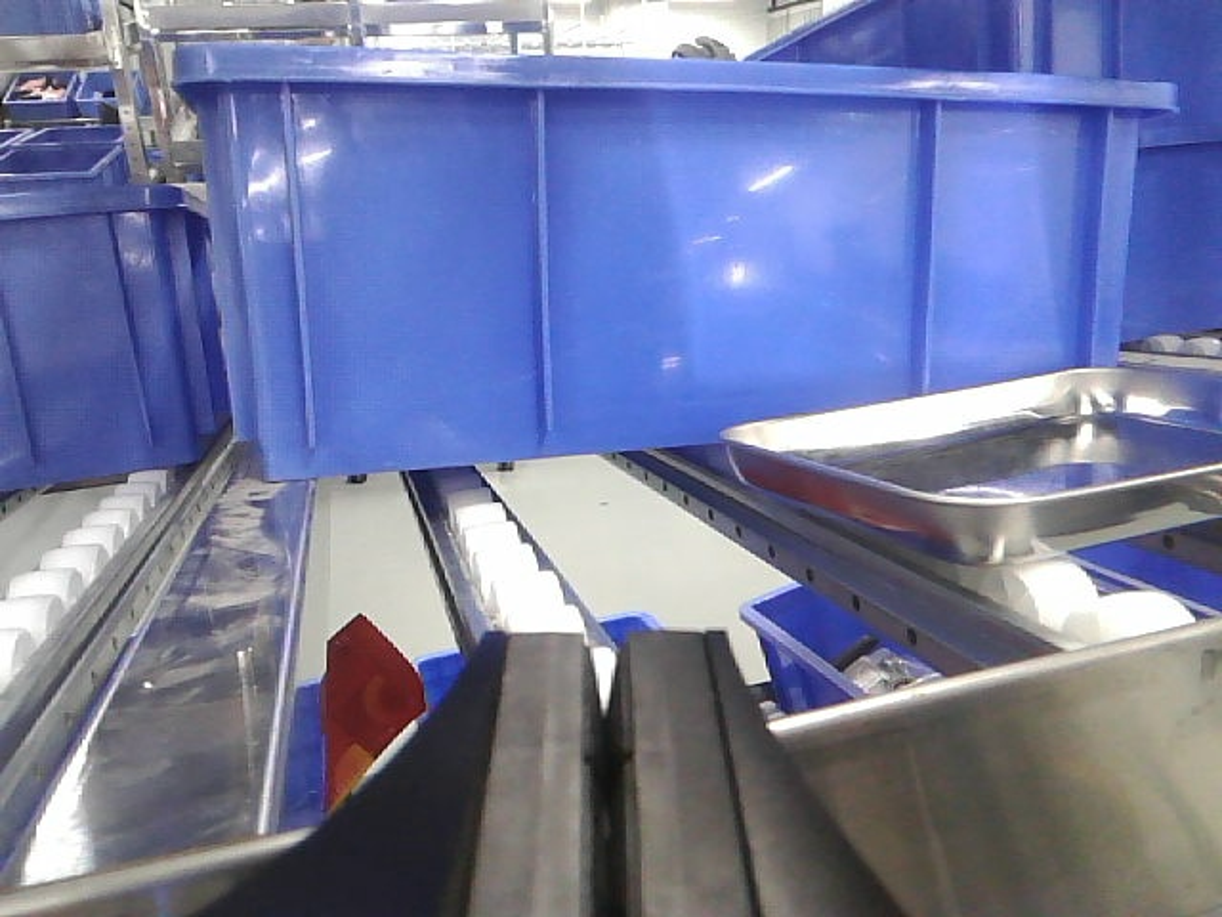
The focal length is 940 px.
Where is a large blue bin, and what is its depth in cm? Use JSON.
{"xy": [669, 251], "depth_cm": 42.9}
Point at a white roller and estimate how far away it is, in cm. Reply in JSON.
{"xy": [1119, 616], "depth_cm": 27.3}
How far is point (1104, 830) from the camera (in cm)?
19.6
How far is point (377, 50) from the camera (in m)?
0.37
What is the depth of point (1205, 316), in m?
0.72
